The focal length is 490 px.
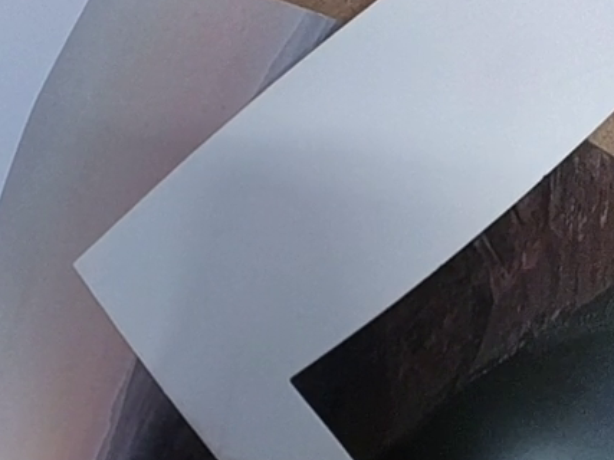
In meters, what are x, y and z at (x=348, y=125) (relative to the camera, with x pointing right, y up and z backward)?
(0.009, 0.021, -0.101)

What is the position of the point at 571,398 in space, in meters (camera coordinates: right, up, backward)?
(0.058, -0.035, -0.092)

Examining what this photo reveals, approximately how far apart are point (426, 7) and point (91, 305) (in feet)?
0.33

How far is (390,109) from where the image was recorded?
0.10 metres

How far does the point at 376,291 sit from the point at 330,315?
0.035ft

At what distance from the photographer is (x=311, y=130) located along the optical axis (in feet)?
0.33

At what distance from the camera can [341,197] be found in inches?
3.95

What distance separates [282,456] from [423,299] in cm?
4.5

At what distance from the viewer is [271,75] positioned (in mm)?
103

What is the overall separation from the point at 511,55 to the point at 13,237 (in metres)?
0.12

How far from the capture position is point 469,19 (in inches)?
3.87

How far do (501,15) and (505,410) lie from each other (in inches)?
3.31

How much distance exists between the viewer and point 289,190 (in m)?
0.10

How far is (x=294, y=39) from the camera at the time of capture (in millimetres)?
103

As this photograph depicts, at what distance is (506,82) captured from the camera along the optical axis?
0.10 meters

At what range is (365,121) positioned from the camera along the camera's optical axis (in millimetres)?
100

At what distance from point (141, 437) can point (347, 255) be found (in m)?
0.06

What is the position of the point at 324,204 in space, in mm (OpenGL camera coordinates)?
(4, 5, -101)
